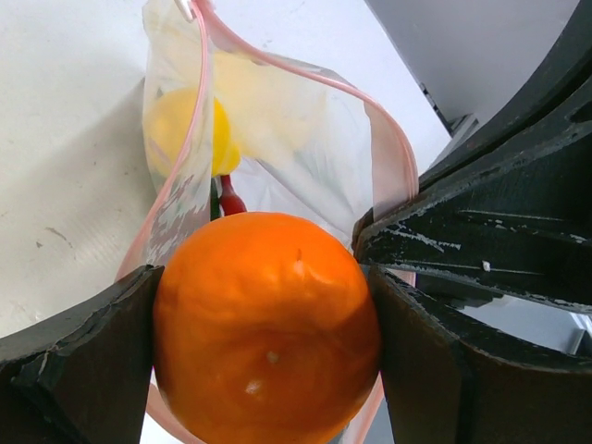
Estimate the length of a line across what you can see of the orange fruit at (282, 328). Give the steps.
Actual size ≈ 6.8 cm
Endpoints: (154, 328), (378, 328)
Apparent size = 378 - 154 = 224 px
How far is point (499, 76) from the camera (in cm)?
56.4
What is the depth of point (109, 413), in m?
0.094
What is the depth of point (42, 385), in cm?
6.7
